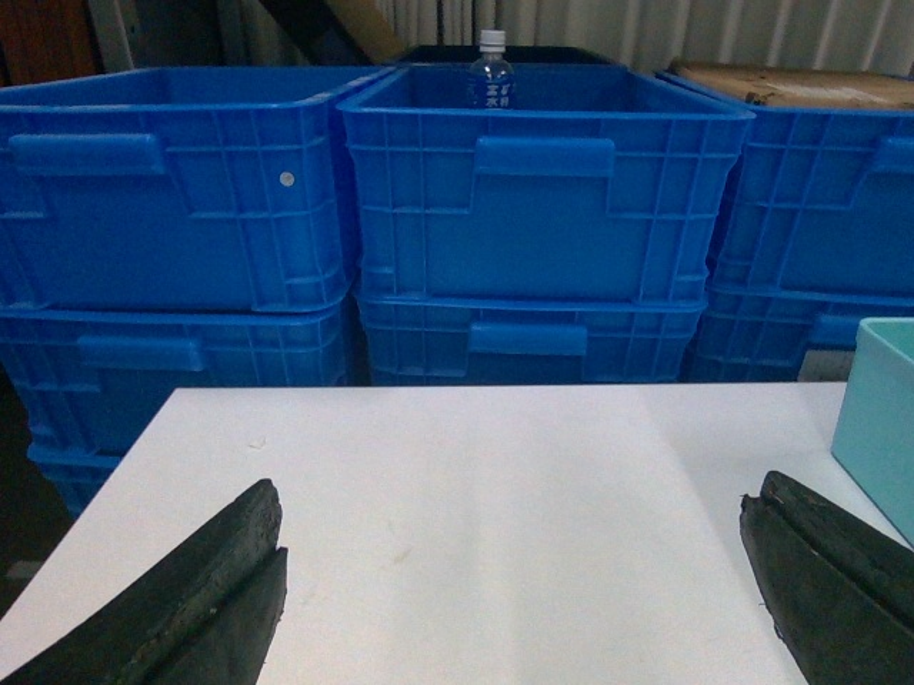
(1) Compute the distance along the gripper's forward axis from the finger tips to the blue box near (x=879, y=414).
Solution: 21.5 cm
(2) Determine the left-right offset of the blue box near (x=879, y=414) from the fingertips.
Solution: Right by 24.8 cm
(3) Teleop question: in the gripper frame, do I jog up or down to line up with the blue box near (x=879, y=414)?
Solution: Down
